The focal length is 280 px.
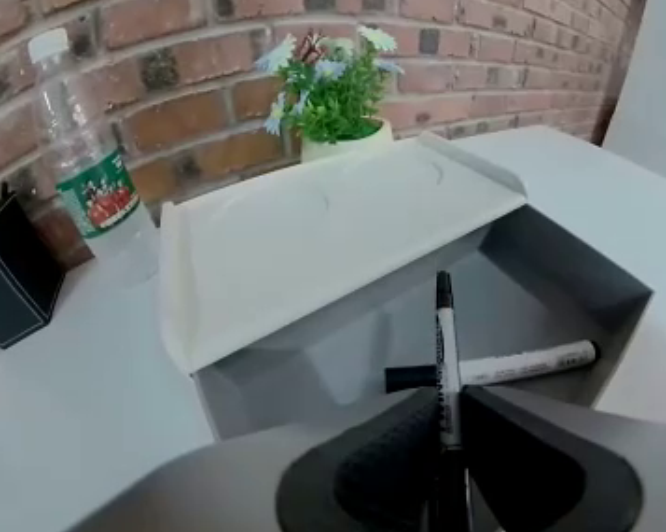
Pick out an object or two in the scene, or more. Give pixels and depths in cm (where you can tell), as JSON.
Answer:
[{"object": "slim black pen", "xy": [443, 320]}, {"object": "black cap", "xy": [407, 378], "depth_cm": 14.9}, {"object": "raised white lid", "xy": [327, 228], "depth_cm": 17.7}, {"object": "green label", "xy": [103, 196]}]

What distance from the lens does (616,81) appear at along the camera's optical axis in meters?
0.60

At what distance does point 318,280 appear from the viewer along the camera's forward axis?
0.15 m

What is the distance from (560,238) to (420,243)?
112 mm

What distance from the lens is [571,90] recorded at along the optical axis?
541mm

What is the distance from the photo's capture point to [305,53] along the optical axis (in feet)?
0.82

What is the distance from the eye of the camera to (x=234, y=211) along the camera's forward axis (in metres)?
0.20

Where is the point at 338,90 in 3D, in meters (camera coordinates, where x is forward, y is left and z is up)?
(0.250, 0.004, 0.167)

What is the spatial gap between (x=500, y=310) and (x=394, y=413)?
0.466ft

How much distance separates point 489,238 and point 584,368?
5.18 inches

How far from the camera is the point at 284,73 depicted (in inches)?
9.31

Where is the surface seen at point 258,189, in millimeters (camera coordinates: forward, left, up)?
(223, 59, 57)

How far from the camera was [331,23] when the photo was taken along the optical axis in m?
0.30

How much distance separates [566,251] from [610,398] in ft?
0.37

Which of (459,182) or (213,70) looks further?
(213,70)

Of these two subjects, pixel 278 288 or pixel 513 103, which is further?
pixel 513 103

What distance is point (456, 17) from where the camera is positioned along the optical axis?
1.094 feet

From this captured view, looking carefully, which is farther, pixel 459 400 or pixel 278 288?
pixel 278 288
